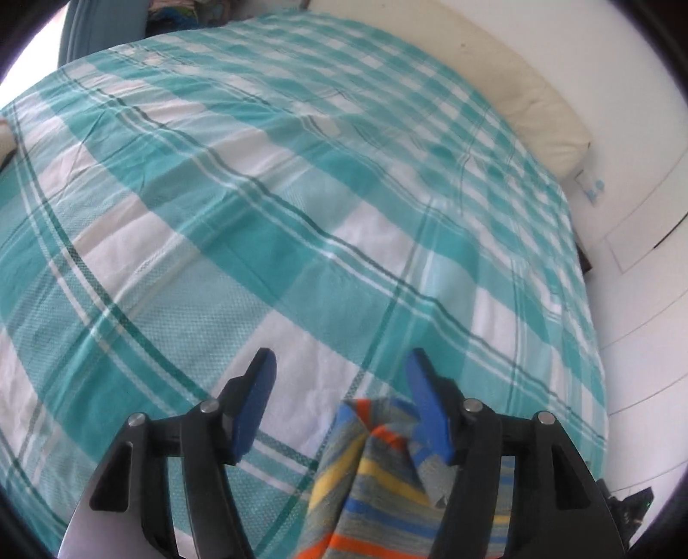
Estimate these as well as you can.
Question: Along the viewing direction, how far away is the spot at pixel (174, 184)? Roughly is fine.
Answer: ~8 in

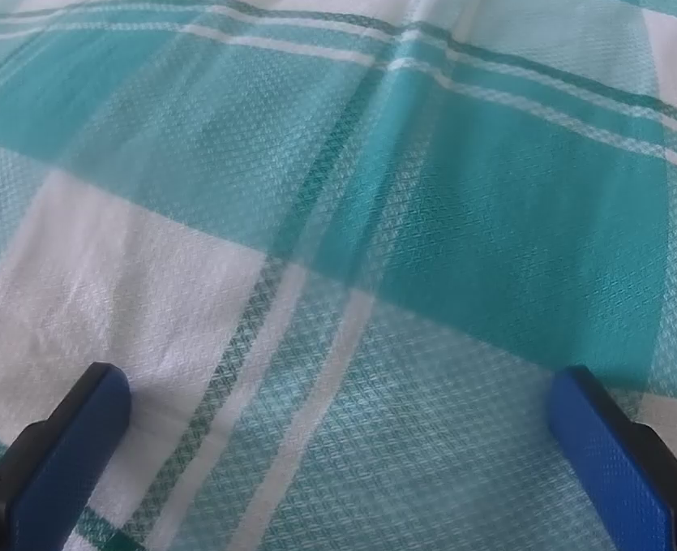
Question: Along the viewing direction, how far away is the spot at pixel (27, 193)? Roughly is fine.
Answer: ~5 in

